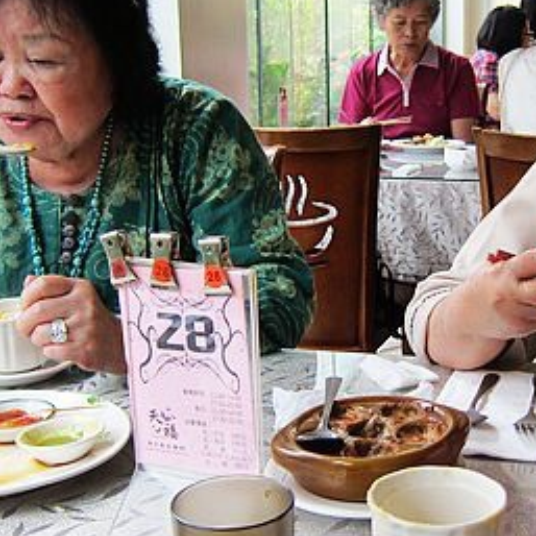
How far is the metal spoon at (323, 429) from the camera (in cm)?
100.2
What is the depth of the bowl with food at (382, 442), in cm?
100.0
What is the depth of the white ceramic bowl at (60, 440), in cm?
109.9
